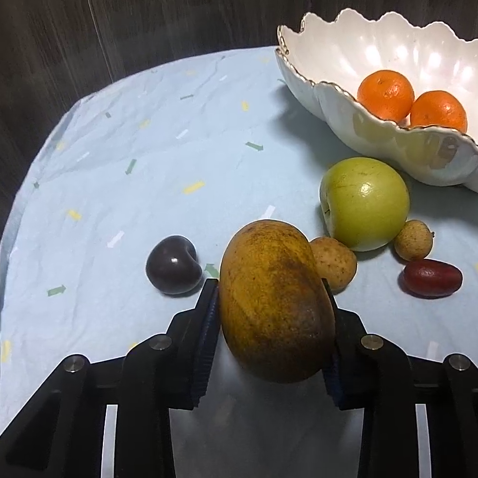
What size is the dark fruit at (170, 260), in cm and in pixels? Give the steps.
Real size ~ 2.8 cm
Edge pixels: (163, 239), (181, 293)
Size in pixels = sqrt((181 - 163)**2 + (293 - 239)**2) = 57 px
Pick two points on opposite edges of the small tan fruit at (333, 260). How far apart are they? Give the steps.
Real size ~ 2.6 cm
Edge pixels: (316, 238), (349, 281)
Size in pixels = sqrt((349 - 316)**2 + (281 - 238)**2) = 54 px
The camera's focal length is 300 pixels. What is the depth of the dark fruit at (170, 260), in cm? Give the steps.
Distance = focal length * real size / size in pixels = 300 * 2.8 / 57 = 14.7 cm
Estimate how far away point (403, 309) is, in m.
0.13
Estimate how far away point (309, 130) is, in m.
0.24
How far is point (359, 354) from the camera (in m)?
0.07
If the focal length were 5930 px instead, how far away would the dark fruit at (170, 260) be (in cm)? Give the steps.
Distance = focal length * real size / size in pixels = 5930 * 2.8 / 57 = 291.3 cm
